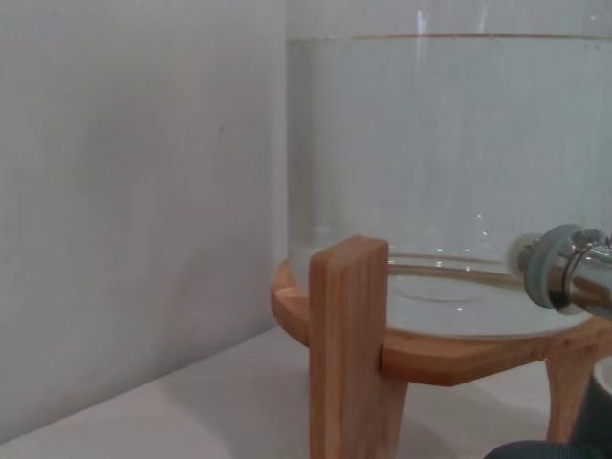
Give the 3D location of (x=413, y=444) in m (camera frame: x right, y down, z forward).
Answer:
(0.064, 0.119, 0.328)

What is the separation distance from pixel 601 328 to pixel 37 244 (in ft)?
0.932

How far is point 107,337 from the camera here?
369 mm

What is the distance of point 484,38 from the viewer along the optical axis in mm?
210

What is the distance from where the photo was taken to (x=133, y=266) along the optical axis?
0.370 meters

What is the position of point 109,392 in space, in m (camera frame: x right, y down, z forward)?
(-0.122, 0.104, 0.379)

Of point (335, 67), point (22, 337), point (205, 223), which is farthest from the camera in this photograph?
point (205, 223)

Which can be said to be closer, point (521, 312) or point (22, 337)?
point (521, 312)

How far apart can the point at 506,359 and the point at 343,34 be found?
5.47 inches

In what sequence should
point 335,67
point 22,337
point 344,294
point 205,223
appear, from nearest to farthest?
point 344,294 → point 335,67 → point 22,337 → point 205,223

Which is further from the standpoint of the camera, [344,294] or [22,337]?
[22,337]

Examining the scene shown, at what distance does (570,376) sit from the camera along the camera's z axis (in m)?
0.283

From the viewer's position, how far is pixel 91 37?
12.52 inches

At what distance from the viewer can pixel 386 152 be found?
23.3cm

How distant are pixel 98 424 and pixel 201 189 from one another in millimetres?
158

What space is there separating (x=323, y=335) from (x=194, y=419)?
182 millimetres

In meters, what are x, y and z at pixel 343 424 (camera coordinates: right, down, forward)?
(0.015, 0.067, 0.204)

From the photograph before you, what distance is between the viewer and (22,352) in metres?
0.332

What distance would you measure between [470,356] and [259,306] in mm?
264

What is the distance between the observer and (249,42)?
1.290 ft

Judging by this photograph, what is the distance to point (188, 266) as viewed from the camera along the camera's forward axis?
401mm

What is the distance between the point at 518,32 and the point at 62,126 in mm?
234

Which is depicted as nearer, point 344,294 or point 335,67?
point 344,294
